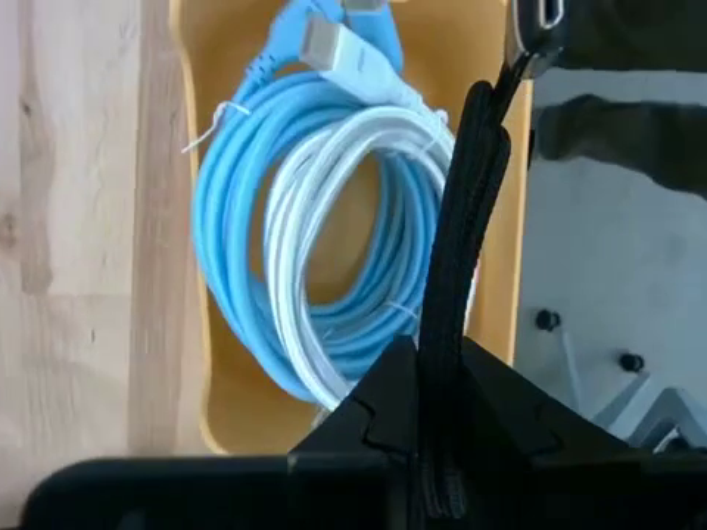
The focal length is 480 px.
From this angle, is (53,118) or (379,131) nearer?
(379,131)

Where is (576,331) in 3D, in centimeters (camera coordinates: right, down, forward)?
(67.5, 20.2, 139.1)

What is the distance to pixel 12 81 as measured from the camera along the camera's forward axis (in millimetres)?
222

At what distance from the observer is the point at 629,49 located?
717 millimetres

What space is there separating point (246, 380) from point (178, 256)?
3.18 inches

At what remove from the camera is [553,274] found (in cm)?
132.3

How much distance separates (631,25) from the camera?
2.268 ft

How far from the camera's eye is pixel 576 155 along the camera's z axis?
1.092 metres

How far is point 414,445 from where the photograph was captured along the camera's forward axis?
0.063 m

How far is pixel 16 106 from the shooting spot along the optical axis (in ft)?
0.736

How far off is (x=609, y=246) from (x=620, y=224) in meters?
0.073

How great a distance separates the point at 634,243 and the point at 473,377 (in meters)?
1.545

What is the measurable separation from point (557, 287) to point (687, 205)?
520mm

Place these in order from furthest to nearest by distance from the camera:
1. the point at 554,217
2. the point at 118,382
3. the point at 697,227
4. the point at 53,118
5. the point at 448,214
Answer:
the point at 697,227 → the point at 554,217 → the point at 118,382 → the point at 53,118 → the point at 448,214

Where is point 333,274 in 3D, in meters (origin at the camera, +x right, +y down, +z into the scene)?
(-0.010, 0.005, 0.251)

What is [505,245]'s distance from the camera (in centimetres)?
22.2

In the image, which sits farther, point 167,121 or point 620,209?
point 620,209
